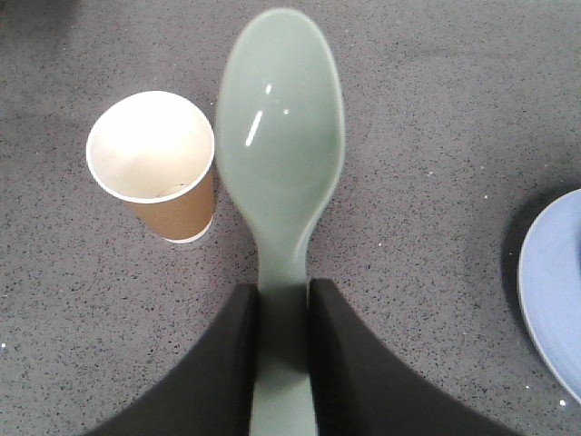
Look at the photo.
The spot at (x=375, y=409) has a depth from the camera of 6.3 cm.
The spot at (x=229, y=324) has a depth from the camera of 9.1 cm.
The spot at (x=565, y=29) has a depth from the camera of 55.4 cm.
